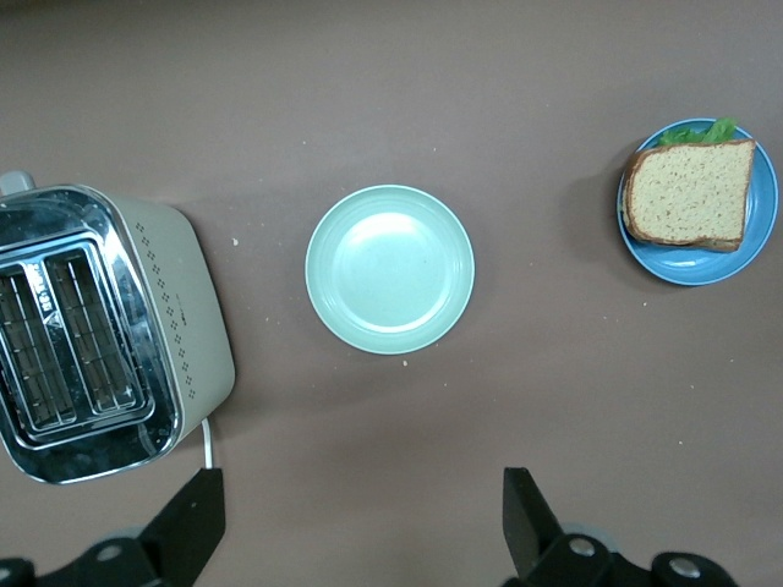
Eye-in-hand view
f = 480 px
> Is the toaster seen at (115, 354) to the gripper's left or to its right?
Left.
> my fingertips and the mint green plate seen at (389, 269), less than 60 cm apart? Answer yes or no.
Yes.
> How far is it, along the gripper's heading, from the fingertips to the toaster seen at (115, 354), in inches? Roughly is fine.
9 in.
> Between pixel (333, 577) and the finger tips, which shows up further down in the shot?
Pixel (333, 577).
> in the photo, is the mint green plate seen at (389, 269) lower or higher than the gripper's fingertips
Higher.
